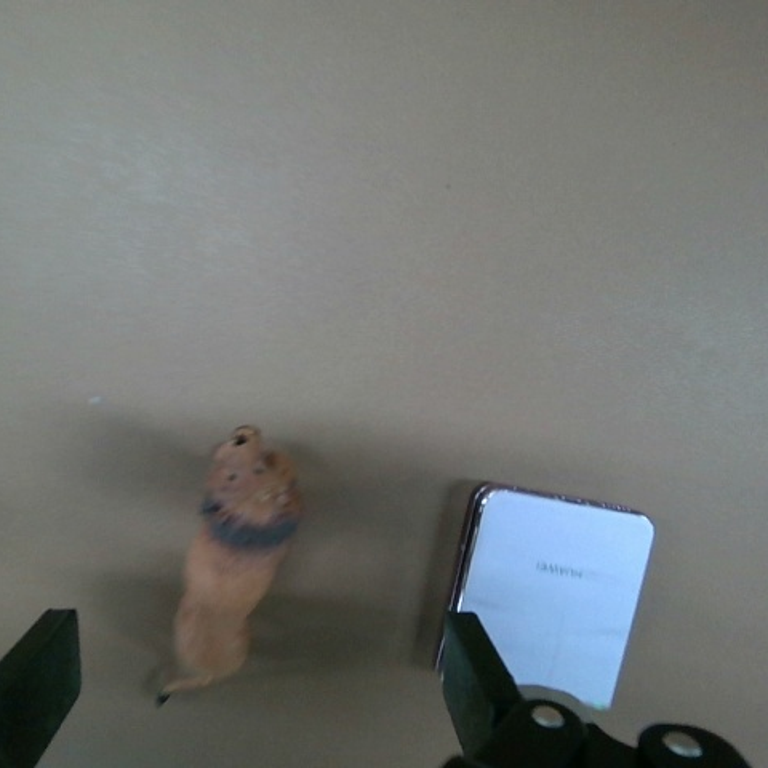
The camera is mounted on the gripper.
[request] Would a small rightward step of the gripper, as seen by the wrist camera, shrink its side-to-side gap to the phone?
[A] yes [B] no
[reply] A
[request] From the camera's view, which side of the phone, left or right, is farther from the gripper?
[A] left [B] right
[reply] B
